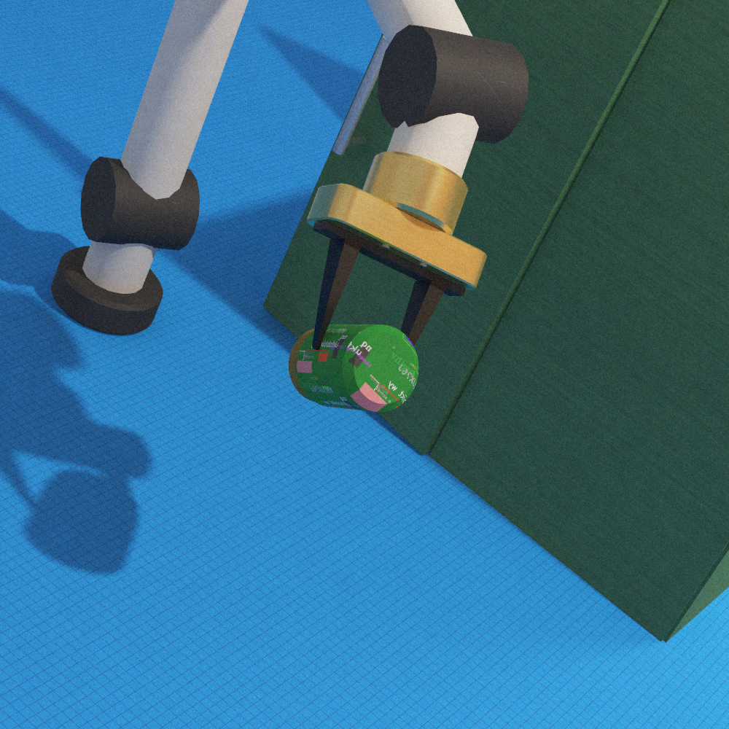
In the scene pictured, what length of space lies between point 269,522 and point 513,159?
1.255ft

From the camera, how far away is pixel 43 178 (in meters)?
1.760

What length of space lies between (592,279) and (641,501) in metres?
0.203

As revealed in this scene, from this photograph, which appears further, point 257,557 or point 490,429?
point 490,429

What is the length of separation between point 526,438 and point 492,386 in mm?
57

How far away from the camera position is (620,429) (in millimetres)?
1498

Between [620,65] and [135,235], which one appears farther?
[135,235]

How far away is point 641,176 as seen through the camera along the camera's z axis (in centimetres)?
142.7

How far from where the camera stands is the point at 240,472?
1.486 m

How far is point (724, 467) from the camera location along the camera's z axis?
1.450 m

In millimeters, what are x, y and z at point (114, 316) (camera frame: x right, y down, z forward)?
(-231, -44, 1562)

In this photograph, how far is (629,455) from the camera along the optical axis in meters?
1.500

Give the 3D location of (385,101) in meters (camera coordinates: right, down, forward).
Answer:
(0.016, -0.197, 1.269)

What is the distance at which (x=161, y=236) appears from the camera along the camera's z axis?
5.055 ft

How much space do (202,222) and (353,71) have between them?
0.583 meters

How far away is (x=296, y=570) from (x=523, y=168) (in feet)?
1.319

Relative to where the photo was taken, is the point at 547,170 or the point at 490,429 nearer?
the point at 547,170

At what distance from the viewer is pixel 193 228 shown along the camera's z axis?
5.080ft

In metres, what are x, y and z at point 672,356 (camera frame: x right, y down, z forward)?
(0.264, -0.007, 1.452)

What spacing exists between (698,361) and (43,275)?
24.37 inches

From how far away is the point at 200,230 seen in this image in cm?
180.0
